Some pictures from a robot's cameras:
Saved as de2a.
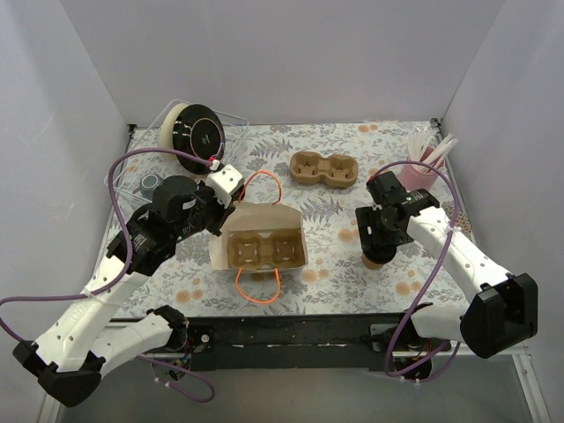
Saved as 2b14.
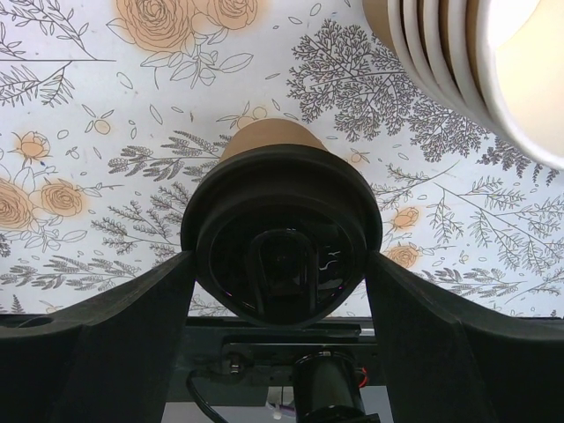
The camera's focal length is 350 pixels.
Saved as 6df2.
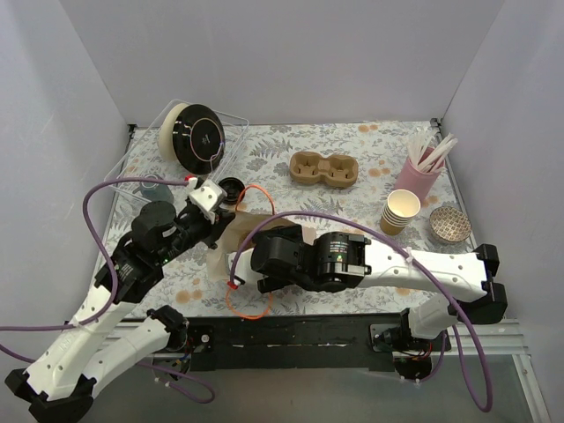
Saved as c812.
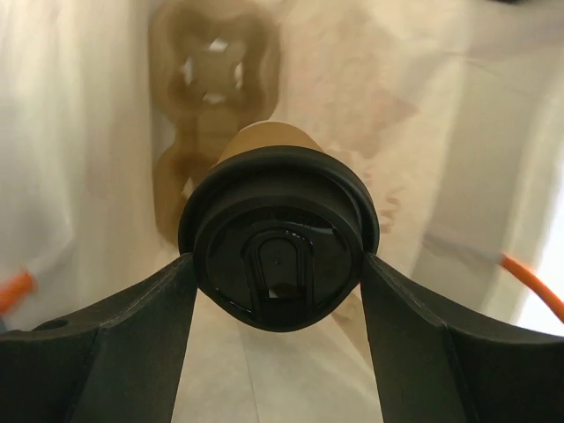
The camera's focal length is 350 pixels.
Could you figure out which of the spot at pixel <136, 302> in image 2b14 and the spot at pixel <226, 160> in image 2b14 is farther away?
The spot at pixel <226, 160> in image 2b14 is further away.
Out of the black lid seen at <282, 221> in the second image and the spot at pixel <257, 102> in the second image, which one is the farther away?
The spot at pixel <257, 102> in the second image is further.
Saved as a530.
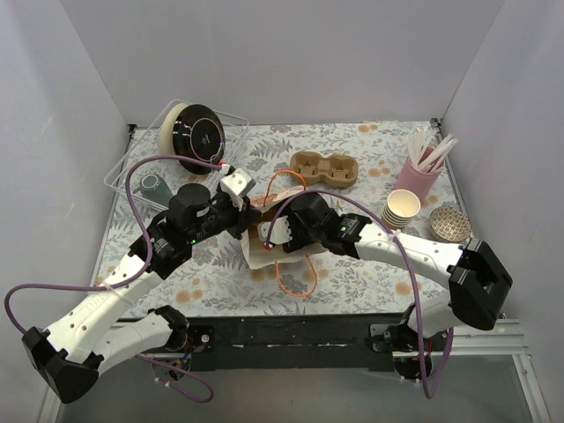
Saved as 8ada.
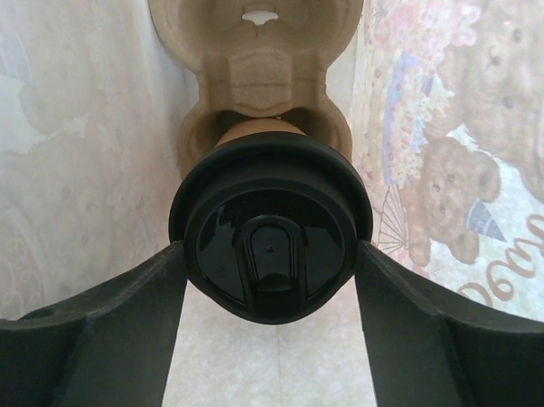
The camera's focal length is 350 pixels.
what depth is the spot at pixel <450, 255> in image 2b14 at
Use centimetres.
Its depth is about 28.9 centimetres.
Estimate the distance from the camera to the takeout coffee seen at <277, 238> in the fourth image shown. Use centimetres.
It's roughly 13.6 centimetres from the lens.
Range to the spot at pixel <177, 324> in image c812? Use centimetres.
I'd estimate 11.5 centimetres.
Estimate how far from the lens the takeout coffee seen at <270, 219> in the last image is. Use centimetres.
About 13.5 centimetres from the camera.
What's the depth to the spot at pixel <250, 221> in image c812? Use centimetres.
About 13.2 centimetres from the camera.
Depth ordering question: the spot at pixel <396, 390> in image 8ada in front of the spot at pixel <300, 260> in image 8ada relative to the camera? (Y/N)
Y
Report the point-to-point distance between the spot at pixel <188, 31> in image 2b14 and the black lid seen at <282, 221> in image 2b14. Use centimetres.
Roughly 13.1 centimetres.
